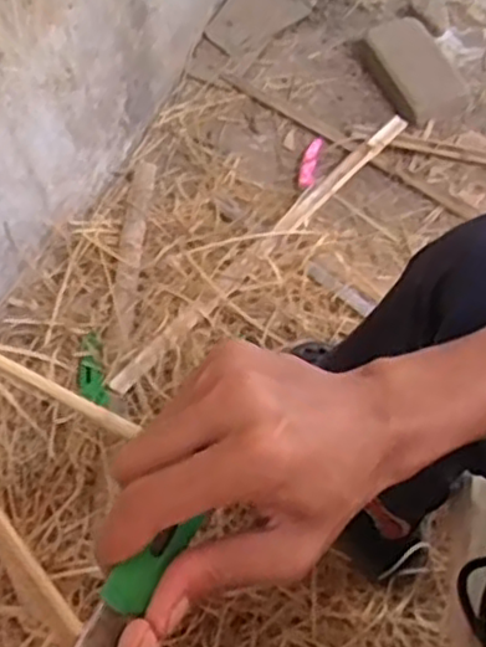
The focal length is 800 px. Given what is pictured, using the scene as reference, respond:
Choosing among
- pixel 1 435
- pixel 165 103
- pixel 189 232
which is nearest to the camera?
pixel 1 435

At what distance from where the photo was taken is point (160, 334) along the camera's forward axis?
3.333 feet

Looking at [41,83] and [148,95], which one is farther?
[148,95]

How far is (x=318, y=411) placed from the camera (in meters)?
0.347

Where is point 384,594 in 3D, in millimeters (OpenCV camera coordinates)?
(159, 300, 931)

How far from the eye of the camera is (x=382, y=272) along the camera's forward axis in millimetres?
1132

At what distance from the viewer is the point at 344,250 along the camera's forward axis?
1.141 meters

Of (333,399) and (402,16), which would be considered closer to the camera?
(333,399)

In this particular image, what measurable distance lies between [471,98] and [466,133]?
0.204 ft

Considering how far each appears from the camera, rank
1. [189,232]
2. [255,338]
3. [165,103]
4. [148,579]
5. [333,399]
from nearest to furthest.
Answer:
[148,579] → [333,399] → [255,338] → [189,232] → [165,103]

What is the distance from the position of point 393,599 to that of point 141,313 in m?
0.451

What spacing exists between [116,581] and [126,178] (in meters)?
0.975

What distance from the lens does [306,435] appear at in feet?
1.092

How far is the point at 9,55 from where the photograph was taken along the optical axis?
918 millimetres

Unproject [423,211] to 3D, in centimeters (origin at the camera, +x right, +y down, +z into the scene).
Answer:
(26.9, -16.8, 117.2)

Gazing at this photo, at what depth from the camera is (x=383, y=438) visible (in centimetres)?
36.8

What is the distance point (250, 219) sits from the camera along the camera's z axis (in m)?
1.151

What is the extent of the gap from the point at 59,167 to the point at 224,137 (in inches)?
11.79

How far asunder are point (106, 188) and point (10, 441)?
459 mm

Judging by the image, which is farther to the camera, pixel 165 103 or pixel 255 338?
pixel 165 103

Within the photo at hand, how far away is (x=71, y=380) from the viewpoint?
3.300ft

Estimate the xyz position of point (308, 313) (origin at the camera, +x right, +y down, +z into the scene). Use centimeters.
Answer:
(8.9, -1.5, 107.0)

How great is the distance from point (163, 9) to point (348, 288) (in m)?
0.556
